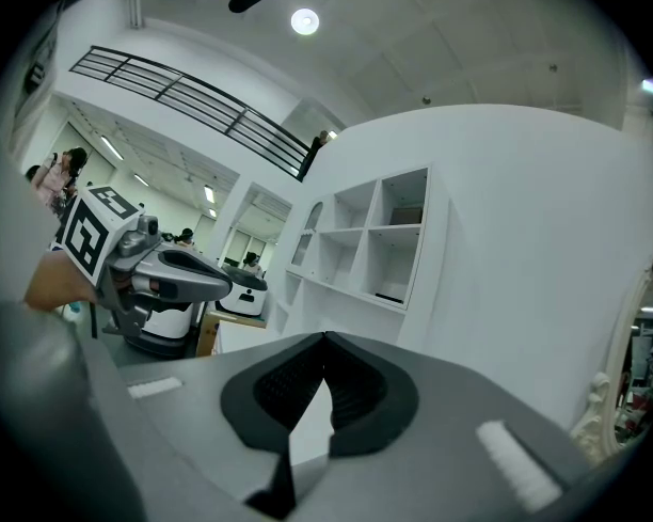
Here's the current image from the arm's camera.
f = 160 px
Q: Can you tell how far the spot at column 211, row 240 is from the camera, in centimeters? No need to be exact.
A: 192 centimeters.
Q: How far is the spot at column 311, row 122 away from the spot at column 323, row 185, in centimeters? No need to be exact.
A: 265 centimeters.
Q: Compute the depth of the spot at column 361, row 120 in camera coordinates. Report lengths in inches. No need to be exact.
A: 119 inches.
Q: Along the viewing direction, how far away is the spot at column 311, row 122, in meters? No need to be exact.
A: 3.10 meters.
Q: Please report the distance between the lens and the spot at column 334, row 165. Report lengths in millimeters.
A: 1895 millimeters.
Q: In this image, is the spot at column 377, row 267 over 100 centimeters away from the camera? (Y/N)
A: N.
